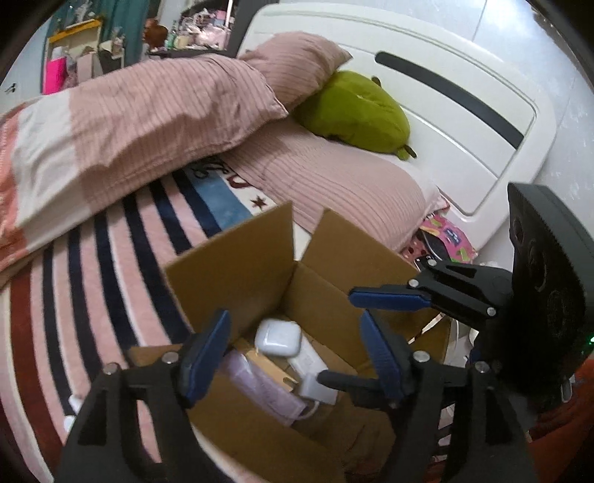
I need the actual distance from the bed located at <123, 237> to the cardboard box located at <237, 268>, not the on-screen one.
285mm.
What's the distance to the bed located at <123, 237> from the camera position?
306mm.
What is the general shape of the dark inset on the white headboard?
A long, narrow strip
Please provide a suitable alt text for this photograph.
A robotic gripper is positioned over an open cardboard box of small items on a bed with striped bedding.
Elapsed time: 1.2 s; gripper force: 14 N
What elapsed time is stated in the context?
The stated elapsed time is 1.2 s.
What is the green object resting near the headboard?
A plush cushion
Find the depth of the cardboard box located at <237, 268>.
173mm.
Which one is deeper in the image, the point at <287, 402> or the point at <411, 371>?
The point at <287, 402>.
